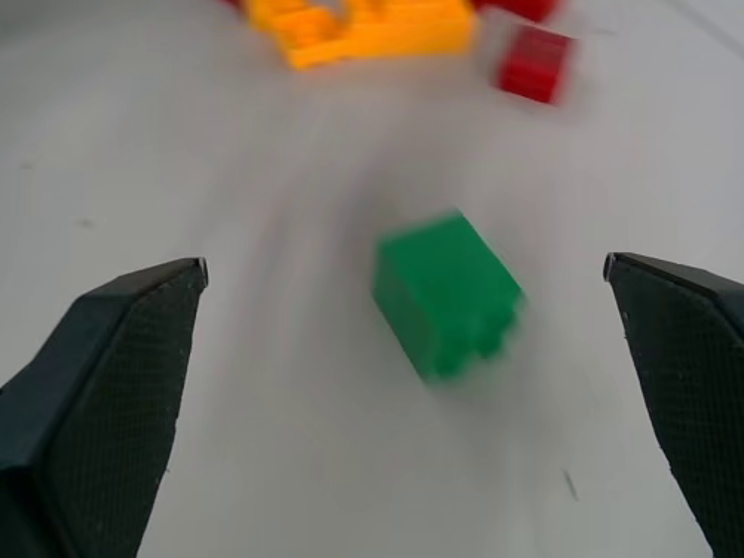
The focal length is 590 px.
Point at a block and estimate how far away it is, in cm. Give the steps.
Location: (447, 296)
Endpoints: (408, 228), (485, 358)
Apparent size = sqrt((485 - 408)^2 + (358 - 228)^2) = 151 px
True size ≈ 4.7 cm
Distance = focal length * true size / apparent size = 590 * 4.7 / 151 = 18.4 cm
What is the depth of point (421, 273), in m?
0.17
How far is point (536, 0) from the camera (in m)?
0.31
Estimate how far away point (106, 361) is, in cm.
6.6
